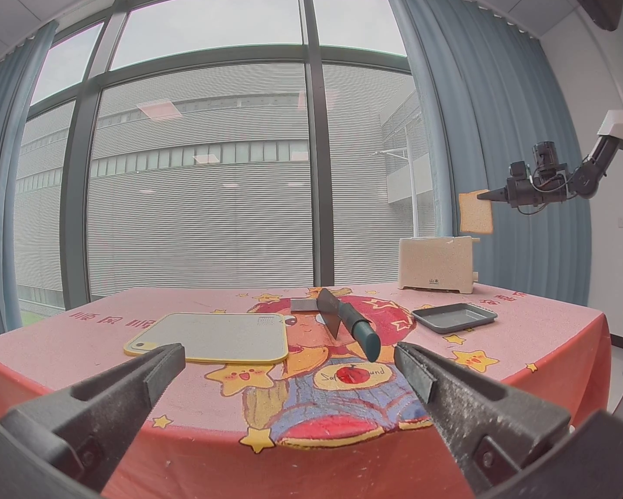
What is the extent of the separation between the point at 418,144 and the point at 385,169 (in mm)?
274

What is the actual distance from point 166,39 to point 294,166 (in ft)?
4.275

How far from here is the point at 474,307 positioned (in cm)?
43.3

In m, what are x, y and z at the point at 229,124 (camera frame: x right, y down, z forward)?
(-0.426, -0.670, 1.063)

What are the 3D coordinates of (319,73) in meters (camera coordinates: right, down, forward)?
(0.064, -0.893, 0.975)

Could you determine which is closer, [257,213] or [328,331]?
[328,331]

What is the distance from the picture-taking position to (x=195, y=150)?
1.045 meters

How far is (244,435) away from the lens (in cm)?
15.7

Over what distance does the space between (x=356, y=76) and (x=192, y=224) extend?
125.6 centimetres

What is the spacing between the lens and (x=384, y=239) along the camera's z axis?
116.5cm

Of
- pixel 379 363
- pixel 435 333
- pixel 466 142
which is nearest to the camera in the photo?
pixel 379 363

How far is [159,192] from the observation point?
1030 millimetres

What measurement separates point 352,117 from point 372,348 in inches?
47.76

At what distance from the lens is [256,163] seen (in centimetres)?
109.5

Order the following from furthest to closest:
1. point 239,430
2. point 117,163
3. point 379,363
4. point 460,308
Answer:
point 117,163 → point 460,308 → point 379,363 → point 239,430

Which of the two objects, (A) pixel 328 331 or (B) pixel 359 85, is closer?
(A) pixel 328 331

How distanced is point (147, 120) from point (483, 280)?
1949 mm

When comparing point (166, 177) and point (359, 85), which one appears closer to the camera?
point (166, 177)

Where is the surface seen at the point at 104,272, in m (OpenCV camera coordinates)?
(-1.199, 0.156, 1.007)

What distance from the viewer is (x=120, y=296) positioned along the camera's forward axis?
20.74 inches

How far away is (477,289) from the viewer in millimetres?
616

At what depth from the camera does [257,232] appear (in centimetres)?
111.5

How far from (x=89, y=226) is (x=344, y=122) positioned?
1.615m
